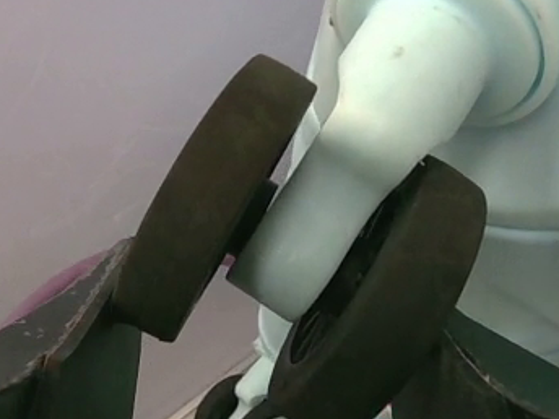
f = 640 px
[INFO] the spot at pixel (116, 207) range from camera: 0.51 meters.
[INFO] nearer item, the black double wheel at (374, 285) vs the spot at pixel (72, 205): The black double wheel at (374, 285).
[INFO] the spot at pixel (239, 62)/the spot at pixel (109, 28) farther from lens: The spot at pixel (239, 62).
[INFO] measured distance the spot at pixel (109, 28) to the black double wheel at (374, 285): 0.38 meters.
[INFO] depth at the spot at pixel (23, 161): 0.45 meters.
